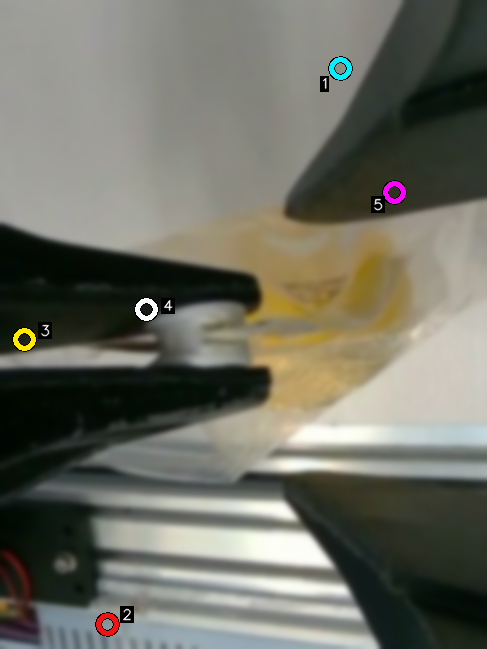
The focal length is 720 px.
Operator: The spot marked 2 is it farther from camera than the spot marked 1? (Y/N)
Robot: Y
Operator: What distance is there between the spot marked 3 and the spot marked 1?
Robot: 10.8 inches
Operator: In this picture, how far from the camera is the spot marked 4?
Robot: 4.1 inches
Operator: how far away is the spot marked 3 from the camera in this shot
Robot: 4.2 inches
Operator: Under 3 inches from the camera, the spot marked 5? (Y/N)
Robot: N
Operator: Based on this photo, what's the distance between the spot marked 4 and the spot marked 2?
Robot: 16.1 inches
